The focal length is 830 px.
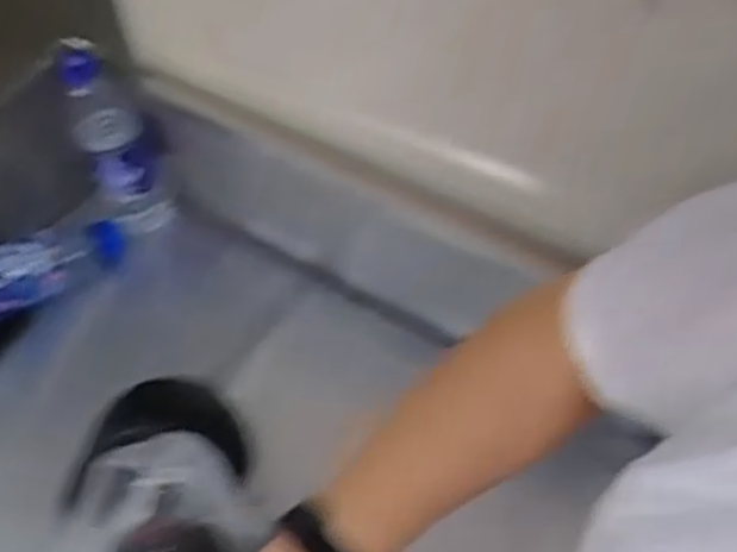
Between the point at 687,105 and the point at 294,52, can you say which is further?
the point at 294,52

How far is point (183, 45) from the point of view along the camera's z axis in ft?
2.509

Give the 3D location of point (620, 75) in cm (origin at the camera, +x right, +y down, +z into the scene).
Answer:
(15.5, -12.4, 51.8)

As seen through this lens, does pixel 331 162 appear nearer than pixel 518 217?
No

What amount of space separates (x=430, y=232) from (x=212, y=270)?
0.970ft

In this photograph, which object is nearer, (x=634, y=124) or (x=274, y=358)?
(x=634, y=124)

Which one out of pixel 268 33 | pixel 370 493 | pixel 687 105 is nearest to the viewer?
pixel 370 493

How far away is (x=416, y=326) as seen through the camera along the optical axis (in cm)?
81.9

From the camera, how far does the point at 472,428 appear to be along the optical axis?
426 mm

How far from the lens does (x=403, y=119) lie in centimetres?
66.0

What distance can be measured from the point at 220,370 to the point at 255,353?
38mm

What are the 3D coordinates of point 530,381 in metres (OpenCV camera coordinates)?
(0.082, 0.054, 0.428)

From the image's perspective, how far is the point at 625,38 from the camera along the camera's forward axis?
495 mm

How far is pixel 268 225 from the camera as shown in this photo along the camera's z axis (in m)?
0.898

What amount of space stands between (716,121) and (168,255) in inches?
22.68

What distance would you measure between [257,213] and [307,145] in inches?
7.35

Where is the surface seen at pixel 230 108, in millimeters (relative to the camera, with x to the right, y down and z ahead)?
(-129, -156, 770)

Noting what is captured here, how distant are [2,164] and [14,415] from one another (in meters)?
0.267

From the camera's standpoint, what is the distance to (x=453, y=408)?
43.1 cm

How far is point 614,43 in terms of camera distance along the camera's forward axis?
1.640ft

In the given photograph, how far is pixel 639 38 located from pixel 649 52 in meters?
0.012

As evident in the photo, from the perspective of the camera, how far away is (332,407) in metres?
0.789

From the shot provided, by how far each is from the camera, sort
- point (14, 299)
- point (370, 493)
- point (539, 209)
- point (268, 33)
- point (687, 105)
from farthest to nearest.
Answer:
point (14, 299)
point (268, 33)
point (539, 209)
point (687, 105)
point (370, 493)
